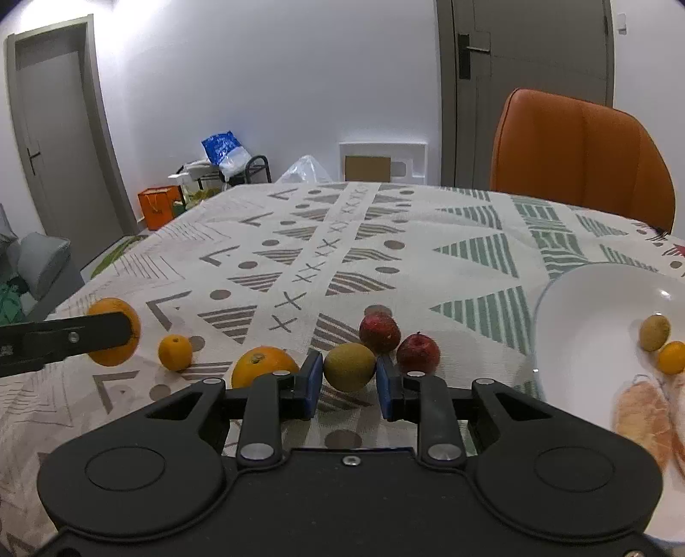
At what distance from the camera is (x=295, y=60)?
138.0 centimetres

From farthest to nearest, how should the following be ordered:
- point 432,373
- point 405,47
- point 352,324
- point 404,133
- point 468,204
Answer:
point 404,133 > point 405,47 > point 468,204 > point 352,324 > point 432,373

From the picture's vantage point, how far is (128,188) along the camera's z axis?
83.74 inches

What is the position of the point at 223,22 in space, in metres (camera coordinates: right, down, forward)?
(-0.753, -1.531, 1.296)

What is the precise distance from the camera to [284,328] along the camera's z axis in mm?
214

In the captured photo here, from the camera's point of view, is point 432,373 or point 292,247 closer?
point 432,373

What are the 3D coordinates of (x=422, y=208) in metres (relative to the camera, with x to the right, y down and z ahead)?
(0.081, -0.085, 0.351)

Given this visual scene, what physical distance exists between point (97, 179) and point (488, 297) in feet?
9.387

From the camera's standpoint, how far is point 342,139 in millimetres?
1586

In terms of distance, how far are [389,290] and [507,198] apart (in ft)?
0.826

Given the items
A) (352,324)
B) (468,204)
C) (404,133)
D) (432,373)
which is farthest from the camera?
(404,133)

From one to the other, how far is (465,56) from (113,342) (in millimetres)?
1619

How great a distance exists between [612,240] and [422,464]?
0.366 metres

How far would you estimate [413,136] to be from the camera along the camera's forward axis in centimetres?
146.5

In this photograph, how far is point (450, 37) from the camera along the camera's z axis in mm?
1107

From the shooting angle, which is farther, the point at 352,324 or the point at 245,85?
the point at 245,85

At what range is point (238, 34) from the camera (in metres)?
1.333

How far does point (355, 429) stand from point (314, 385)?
2.41 inches

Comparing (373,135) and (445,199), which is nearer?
(445,199)

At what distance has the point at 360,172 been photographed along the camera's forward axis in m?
1.603

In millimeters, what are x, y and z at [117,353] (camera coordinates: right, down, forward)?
(-132, 39, 141)

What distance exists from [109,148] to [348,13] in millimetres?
2046

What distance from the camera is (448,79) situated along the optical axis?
1.240 metres
